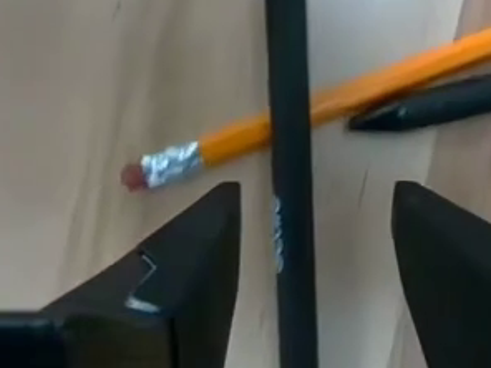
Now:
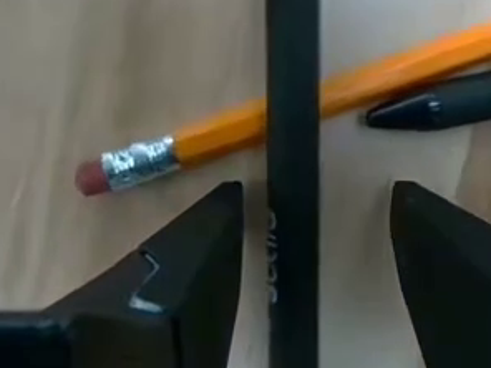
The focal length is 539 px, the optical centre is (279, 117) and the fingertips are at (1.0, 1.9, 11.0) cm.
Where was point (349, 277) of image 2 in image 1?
[340, 255]
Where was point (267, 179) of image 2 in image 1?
[272, 176]
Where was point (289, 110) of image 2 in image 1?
[287, 122]
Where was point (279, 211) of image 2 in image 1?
[282, 198]
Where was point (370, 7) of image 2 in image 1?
[350, 35]
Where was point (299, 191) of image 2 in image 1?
[297, 188]
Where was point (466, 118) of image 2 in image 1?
[431, 122]
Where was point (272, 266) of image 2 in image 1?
[279, 240]
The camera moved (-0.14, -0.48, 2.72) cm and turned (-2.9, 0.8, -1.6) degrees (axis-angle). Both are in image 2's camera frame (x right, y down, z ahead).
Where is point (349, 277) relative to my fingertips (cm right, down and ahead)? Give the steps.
Match in image 1: (340, 255)
Lens distortion: small
With the camera's turn undone = (340, 255) rotated by (2.9, -0.8, 1.6) degrees = (328, 228)
Shift in y = 228 - 277 = -49 px
Pixels from centre = 228 - 117 = 111 px
Depth = (focal length × move down - pixels from centre × move ahead) / shift = (539 × (-0.48) - 111 × 2.72) / (-49) = (-258.72 - 301.92) / (-49) = -560.64 / (-49) = 11.4 cm
Right of the camera = (x - centre x) × depth / focal length = (349 - 279) × 11.4 / 539 = 1.5 cm
Down from the camera = (y - centre y) × depth / focal length = (277 - 117) × 11.4 / 539 = 3.4 cm
From the fingertips = (right, down, depth) - fingertips = (1.5, 3.4, 11.4) - (1.0, 1.9, 11.0) = (0.5, 1.5, 0.4) cm
Between the fingers? maybe
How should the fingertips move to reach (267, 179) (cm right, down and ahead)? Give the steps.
Match in image 1: (272, 176)
Lens distortion: small
With the camera's turn undone = (272, 176) rotated by (2.9, -0.8, 1.6) degrees = (263, 148)
Shift in y = 148 - 179 = -31 px
Pixels from centre = 148 - 117 = 31 px
Depth = (focal length × move down - pixels from centre × move ahead) / shift = (539 × (-0.48) - 31 × 2.72) / (-31) = (-258.72 - 84.32) / (-31) = -343.04 / (-31) = 11.1 cm
Right of the camera = (x - centre x) × depth / focal length = (267 - 279) × 11.1 / 539 = -0.2 cm
Down from the camera = (y - centre y) × depth / focal length = (179 - 117) × 11.1 / 539 = 1.3 cm
From the fingertips = (right, down, depth) - fingertips = (-0.2, 1.3, 11.1) - (1.0, 1.9, 11.0) = (-1.2, -0.6, 0.1) cm
Between the fingers? yes
